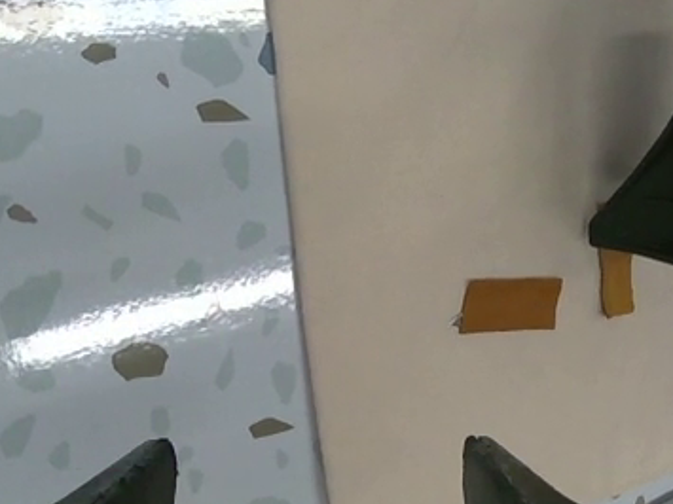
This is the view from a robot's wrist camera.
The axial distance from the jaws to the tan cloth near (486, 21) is 20.3 centimetres.
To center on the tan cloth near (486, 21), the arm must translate right.
